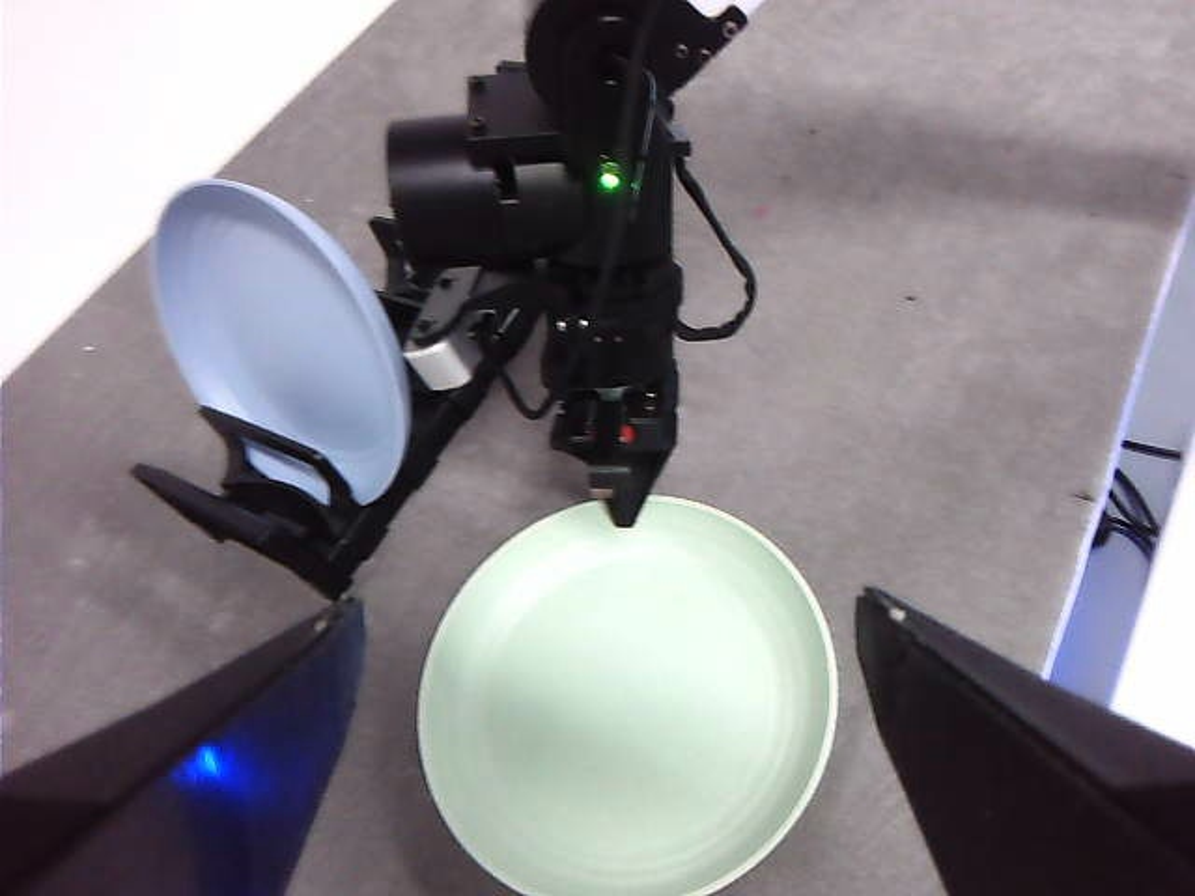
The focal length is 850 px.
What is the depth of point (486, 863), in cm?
36.3
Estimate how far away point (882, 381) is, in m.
0.49
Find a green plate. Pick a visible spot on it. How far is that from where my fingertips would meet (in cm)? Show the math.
Where the fingertips would meet: at (618, 652), depth ≈ 12.3 cm
Green plate: at (628, 691), depth ≈ 41.6 cm
Forward = object depth − fingertip depth = 41.6 − 12.3 = 29.3 cm
Right of the fingertips ≈ 0.7 cm
Down from the fingertips ≈ 8.9 cm
Distance = √(forward² + right² + down²) = √(29.3² + 0.7² + 8.9²) = 30.6 cm
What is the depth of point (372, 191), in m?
0.72
